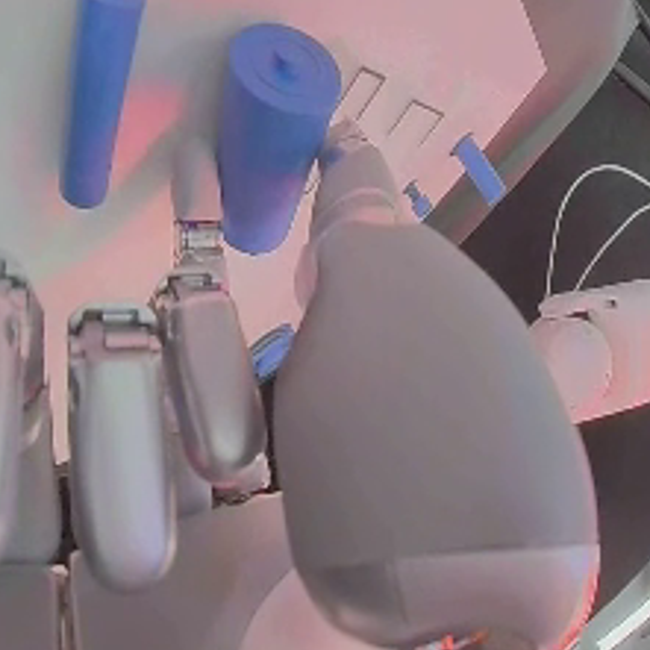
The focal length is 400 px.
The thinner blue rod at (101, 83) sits 6.8 cm from the camera.
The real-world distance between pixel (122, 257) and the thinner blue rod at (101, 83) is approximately 8.1 cm.
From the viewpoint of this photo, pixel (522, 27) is 21.0 cm away.
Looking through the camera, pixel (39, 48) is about 6.4 cm away.
